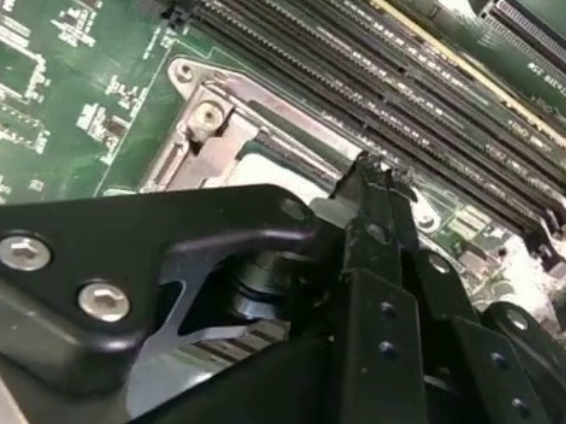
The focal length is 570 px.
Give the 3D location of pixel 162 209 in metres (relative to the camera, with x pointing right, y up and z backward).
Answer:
(-0.019, 0.000, -0.093)

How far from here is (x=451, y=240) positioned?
19.8 centimetres

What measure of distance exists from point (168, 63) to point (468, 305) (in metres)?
0.114

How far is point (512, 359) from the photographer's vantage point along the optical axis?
0.091 m

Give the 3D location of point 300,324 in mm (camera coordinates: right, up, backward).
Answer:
(3, -22, -109)

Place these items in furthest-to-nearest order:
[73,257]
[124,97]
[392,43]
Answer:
[124,97]
[392,43]
[73,257]

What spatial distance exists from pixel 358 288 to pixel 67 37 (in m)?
0.127

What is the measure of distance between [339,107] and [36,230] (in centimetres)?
11.2

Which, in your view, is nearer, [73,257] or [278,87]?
[73,257]

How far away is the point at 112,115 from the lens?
0.185 m

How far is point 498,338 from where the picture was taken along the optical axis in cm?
9.5

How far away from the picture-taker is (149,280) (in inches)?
3.09

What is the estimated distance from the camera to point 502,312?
0.113 metres

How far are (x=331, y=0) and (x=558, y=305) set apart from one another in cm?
14.4

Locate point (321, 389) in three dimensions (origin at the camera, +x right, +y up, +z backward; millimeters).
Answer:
(5, -24, -77)

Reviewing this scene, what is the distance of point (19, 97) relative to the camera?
185mm

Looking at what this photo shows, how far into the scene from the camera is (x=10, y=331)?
0.069m

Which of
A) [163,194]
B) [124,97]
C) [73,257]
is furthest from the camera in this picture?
[124,97]

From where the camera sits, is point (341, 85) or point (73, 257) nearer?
point (73, 257)

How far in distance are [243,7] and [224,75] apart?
22 mm

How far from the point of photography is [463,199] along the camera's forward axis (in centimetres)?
18.4

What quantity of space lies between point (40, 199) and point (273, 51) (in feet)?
0.336

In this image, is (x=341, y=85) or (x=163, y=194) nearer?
(x=163, y=194)
